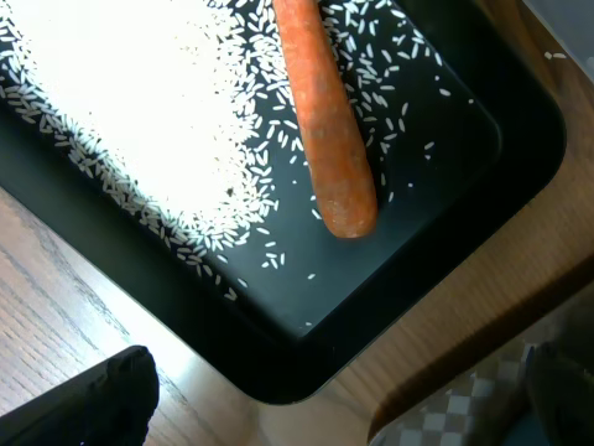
[request] distance from the surface at 76,157 to the surface at 532,310?
[reply] 25.6 cm.
[request] If I'm looking through this camera, how far away is the surface at 194,234?
[reply] 21.3 cm.
[request] 50 cm: is the surface at 532,310 farther than that from the camera? (yes/no)
[reply] No.
[request] Where along the depth axis is the surface at 76,157, counting from the camera?
[reply] 20.8 cm.
[request] the surface at 163,275 further than 13 cm from cam
(yes/no)
[reply] Yes.
[request] The surface at 456,420 to the surface at 408,177, how far?
[reply] 14.7 cm.
[request] Depth to the surface at 474,259, please.
[reply] 21.2 cm.
